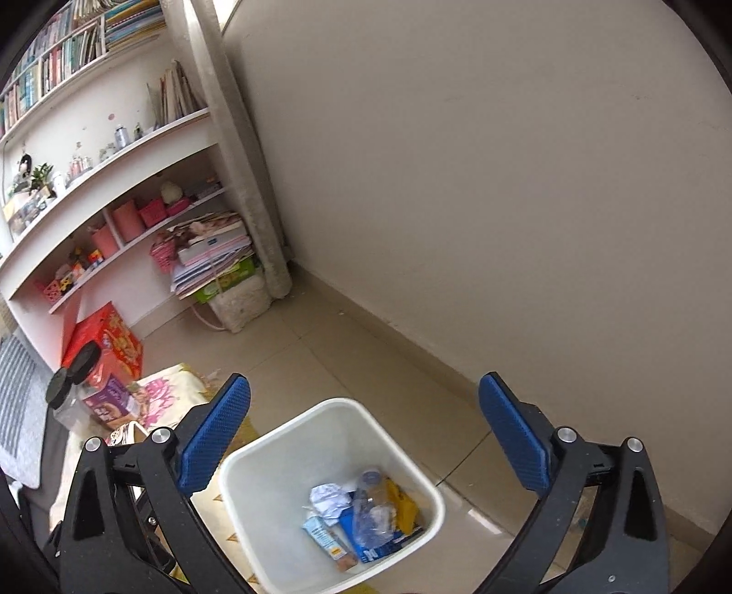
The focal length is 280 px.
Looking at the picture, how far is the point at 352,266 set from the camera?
0.713m

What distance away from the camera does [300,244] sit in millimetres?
929

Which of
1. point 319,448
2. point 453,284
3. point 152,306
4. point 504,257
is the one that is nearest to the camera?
point 504,257

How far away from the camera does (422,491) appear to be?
0.797 feet

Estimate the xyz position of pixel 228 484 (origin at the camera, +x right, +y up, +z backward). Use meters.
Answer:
(-0.179, -0.243, -0.276)

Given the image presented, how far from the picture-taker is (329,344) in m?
0.812

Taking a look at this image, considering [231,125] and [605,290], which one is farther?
[231,125]

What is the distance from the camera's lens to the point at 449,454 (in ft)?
1.602

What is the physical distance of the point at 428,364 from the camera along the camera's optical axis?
0.629m

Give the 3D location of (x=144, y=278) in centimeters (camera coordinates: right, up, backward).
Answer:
(-101.5, 8.9, -99.5)

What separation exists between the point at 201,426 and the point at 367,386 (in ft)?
2.065

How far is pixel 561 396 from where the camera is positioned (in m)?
0.348

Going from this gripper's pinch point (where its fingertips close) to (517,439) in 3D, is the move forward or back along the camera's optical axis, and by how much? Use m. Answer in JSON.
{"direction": "back", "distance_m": 0.058}

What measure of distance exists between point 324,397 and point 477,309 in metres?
0.437

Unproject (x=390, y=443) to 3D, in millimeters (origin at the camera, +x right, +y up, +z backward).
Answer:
(27, -165, -288)

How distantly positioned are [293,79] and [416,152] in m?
0.369

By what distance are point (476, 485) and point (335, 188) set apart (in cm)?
67.9

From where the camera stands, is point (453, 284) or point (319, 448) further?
point (453, 284)

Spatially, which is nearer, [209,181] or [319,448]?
[319,448]

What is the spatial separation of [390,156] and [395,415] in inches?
20.59

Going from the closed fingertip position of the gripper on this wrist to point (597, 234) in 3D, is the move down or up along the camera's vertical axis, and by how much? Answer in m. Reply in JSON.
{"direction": "up", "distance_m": 0.102}

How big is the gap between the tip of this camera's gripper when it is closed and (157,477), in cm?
10.0

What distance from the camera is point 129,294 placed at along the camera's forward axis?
37.65 inches

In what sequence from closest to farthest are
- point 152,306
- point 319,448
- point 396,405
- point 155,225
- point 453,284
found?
point 319,448 → point 453,284 → point 396,405 → point 155,225 → point 152,306

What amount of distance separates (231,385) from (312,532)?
0.453 meters

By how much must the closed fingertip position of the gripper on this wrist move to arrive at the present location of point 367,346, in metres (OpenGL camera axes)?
(0.002, -0.096, -0.648)

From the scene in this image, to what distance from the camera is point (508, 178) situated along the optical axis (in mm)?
270
